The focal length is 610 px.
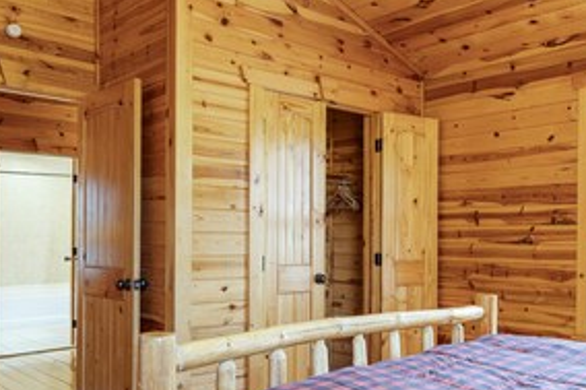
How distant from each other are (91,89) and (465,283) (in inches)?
111

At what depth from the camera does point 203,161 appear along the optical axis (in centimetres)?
357

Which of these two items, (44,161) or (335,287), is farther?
(44,161)

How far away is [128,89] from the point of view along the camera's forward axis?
373 cm

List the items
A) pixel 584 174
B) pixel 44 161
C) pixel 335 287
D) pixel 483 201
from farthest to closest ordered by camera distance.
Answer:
pixel 44 161, pixel 335 287, pixel 483 201, pixel 584 174

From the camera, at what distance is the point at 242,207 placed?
370 cm

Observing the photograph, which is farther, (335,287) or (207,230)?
(335,287)

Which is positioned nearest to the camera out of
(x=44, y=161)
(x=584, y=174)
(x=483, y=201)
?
(x=584, y=174)

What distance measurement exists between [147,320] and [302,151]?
1362mm

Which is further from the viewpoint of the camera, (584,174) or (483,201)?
(483,201)

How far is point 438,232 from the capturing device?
14.5 ft

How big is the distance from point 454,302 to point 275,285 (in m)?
1.40

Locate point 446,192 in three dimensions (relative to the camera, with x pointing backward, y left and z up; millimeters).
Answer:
(-4398, -1149, 15)

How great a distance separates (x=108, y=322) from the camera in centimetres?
380

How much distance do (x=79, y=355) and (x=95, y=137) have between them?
1.36 m

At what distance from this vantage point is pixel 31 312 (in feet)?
27.6

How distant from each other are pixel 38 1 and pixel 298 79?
1.61 m

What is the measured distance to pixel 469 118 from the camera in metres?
4.26

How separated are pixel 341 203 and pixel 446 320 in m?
2.37

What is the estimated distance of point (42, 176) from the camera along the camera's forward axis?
30.5 feet

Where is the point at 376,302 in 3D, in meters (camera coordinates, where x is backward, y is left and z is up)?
(-4.22, -0.60, -0.76)

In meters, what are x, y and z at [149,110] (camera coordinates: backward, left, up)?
(-3.79, 0.79, 0.48)

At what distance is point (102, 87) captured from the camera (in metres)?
4.28
